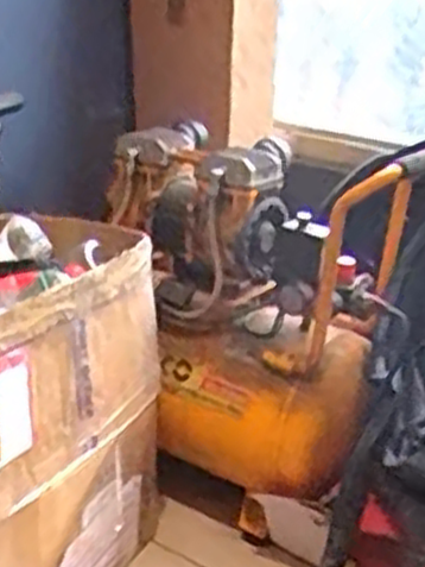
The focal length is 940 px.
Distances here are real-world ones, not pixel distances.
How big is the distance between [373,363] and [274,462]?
0.680ft

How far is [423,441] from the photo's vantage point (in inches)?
47.46

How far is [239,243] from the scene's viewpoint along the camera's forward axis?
4.621 ft

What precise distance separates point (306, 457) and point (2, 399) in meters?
0.504

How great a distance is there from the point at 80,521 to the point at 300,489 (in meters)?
0.342

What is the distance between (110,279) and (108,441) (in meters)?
0.216

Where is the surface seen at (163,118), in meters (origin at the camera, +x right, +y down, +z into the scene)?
(-0.085, -0.281, 1.654)

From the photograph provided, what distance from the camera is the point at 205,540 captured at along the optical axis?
1486 millimetres

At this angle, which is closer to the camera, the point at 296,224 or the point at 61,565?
the point at 61,565

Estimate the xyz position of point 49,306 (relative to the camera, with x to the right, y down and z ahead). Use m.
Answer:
(-0.192, 0.027, 1.101)

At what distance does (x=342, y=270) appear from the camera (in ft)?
4.506

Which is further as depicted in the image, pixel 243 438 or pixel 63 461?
pixel 243 438

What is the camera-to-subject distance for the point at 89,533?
121.9 centimetres

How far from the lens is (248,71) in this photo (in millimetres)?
1602

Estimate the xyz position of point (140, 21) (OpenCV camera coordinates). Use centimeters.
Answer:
(-12.4, -44.5, 166.8)

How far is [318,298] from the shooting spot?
138.1cm

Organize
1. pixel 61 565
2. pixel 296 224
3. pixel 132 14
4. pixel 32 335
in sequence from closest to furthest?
pixel 32 335 → pixel 61 565 → pixel 296 224 → pixel 132 14

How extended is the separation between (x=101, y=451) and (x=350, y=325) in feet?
1.437

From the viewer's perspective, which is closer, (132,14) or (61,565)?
(61,565)

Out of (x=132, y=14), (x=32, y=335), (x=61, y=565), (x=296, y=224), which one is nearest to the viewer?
(x=32, y=335)

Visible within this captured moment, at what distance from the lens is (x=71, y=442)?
116.5 centimetres

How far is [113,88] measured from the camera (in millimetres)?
1725

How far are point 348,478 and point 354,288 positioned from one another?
274 mm
